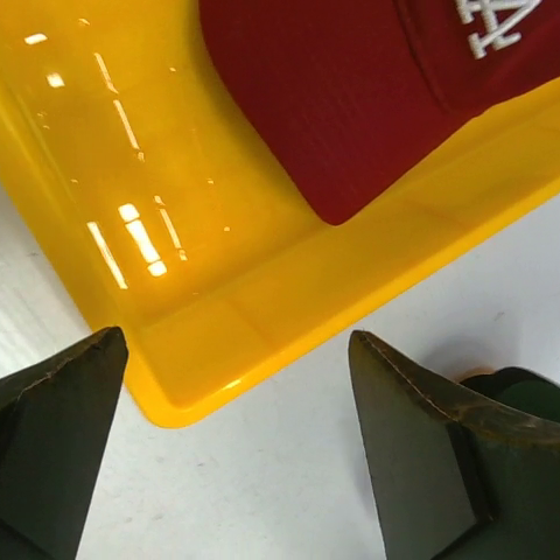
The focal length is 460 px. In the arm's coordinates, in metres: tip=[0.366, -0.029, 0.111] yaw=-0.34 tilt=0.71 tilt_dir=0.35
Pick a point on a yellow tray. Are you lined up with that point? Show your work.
Yellow tray: pixel (170, 224)
Where the gripper would land if it went straight down: (136, 249)
Error right in the image ≈ 0.017 m
Error up in the image ≈ 0.009 m
Image right, in the arm's axes = (cos(yaw), sin(yaw)) = (cos(-0.34), sin(-0.34)) = (0.943, -0.333)
Image up, in the arm's axes = (-sin(yaw), cos(yaw)) = (0.333, 0.943)
Move = error right × image right + error up × image up = 0.017 × (0.943, -0.333) + 0.009 × (0.333, 0.943) = (0.019, 0.003) m
New position = tip + move = (0.366, -0.029) + (0.019, 0.003) = (0.385, -0.026) m
Distance to move = √(0.019² + 0.003²) = 0.019 m
Lined up (within 0.02 m)? 0.019 < 0.02, so yes
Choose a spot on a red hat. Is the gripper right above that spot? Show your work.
Red hat: pixel (351, 88)
Where the gripper would land if it went straight down: (136, 249)
Error right in the image ≈ 0.091 m
Error up in the image ≈ 0.069 m
Image right, in the arm's axes = (cos(yaw), sin(yaw)) = (cos(-0.34), sin(-0.34)) = (0.943, -0.333)
Image up, in the arm's axes = (-sin(yaw), cos(yaw)) = (0.333, 0.943)
Move = error right × image right + error up × image up = 0.091 × (0.943, -0.333) + 0.069 × (0.333, 0.943) = (0.109, 0.035) m
New position = tip + move = (0.366, -0.029) + (0.109, 0.035) = (0.475, 0.006) m
Distance to move = √(0.109² + 0.035²) = 0.114 m
Lined up (within 0.02 m)? 0.114 ≥ 0.02, so no
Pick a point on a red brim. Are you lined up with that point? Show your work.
Red brim: pixel (323, 75)
Where the gripper would land if it went straight down: (136, 249)
Error right in the image ≈ 0.079 m
Error up in the image ≈ 0.074 m
Image right, in the arm's axes = (cos(yaw), sin(yaw)) = (cos(-0.34), sin(-0.34)) = (0.943, -0.333)
Image up, in the arm's axes = (-sin(yaw), cos(yaw)) = (0.333, 0.943)
Move = error right × image right + error up × image up = 0.079 × (0.943, -0.333) + 0.074 × (0.333, 0.943) = (0.099, 0.043) m
New position = tip + move = (0.366, -0.029) + (0.099, 0.043) = (0.465, 0.014) m
Distance to move = √(0.099² + 0.043²) = 0.108 m
Lined up (within 0.02 m)? 0.108 ≥ 0.02, so no
